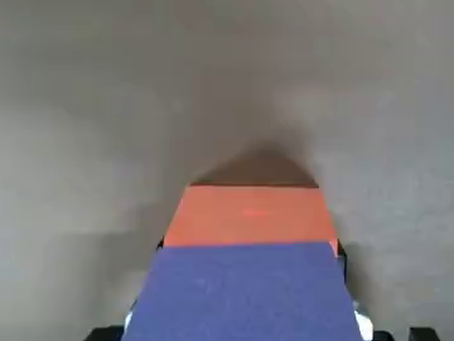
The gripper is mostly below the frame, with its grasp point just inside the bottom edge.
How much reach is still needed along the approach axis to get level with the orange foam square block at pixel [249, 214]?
Approx. 0.039m

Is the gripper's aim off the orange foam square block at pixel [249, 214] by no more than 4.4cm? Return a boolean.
True

